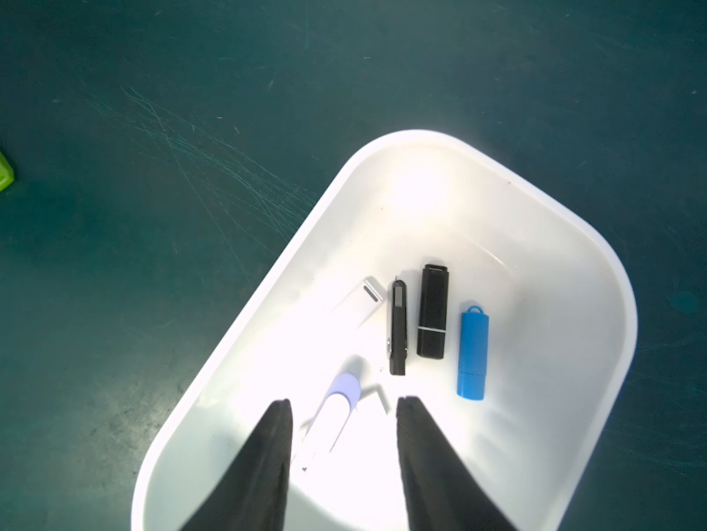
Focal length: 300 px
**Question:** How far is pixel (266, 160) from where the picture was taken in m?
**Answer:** 0.226 m.

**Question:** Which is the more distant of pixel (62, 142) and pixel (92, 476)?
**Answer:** Pixel (62, 142).

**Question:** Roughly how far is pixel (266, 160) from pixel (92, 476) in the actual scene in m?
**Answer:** 0.230 m.

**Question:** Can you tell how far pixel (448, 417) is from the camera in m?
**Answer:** 0.207 m.

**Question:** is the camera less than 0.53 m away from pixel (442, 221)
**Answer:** Yes.

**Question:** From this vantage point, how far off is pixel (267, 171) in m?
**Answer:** 0.225 m.

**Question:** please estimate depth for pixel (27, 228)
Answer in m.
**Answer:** 0.207 m.

